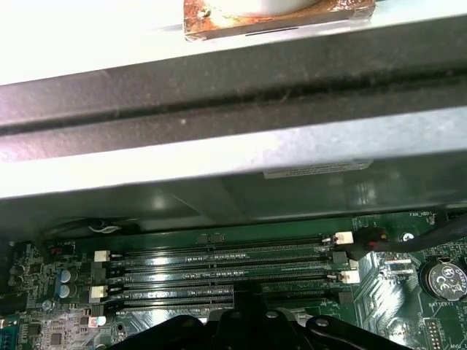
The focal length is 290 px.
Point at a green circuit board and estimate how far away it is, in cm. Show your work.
Pixel: (166, 275)
Edges: (15, 280), (419, 280)
Size in pixels = 419 - 15 = 404 px
Physical size ≈ 25.6 cm
Distance = focal length × physical size / size in pixels = 290 × 25.6 / 404 = 18.4 cm
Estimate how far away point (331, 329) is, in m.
0.095
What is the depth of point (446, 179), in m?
0.107
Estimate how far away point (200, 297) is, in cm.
17.5
